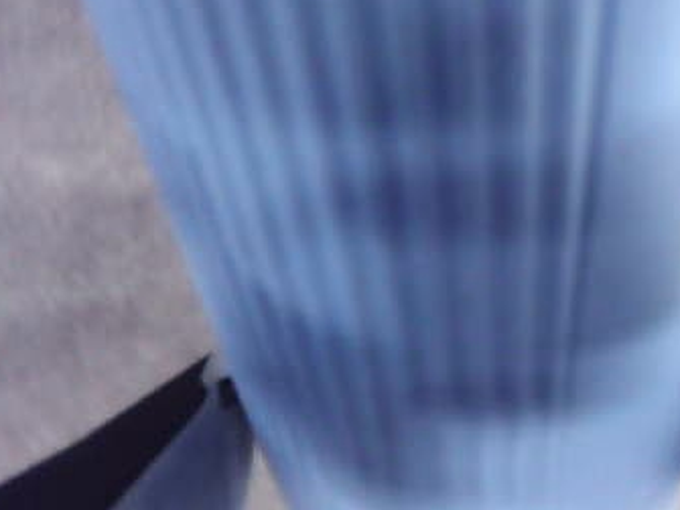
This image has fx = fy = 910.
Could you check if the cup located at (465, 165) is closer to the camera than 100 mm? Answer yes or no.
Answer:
yes
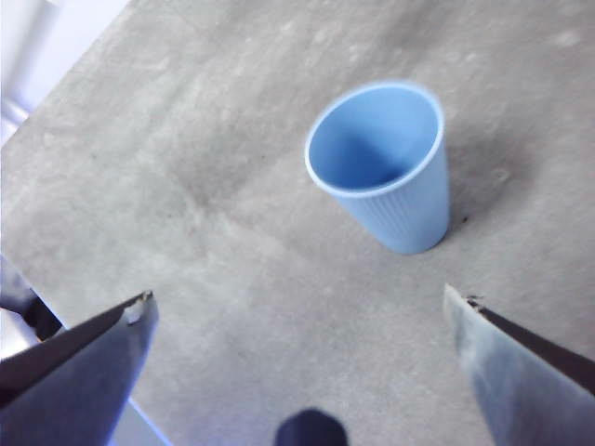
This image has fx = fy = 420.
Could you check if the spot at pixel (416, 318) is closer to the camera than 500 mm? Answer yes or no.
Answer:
yes
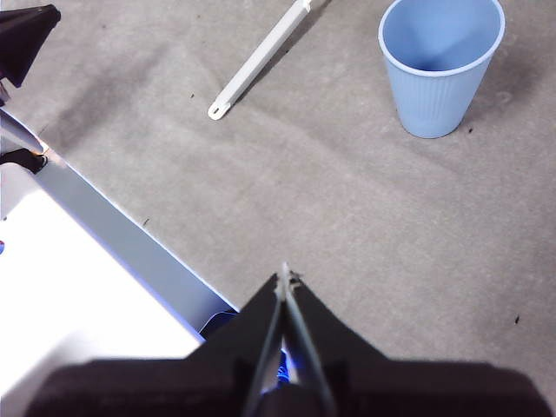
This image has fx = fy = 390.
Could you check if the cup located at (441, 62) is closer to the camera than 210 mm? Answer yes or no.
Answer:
no
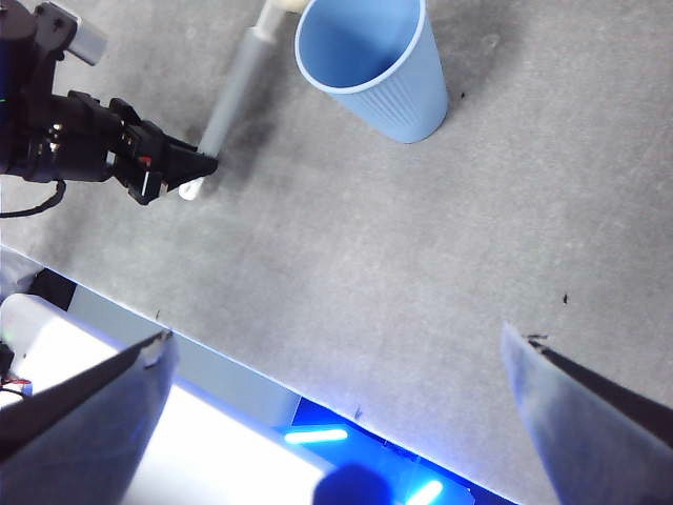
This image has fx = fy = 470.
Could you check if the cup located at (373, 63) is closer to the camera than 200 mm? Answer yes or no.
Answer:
no
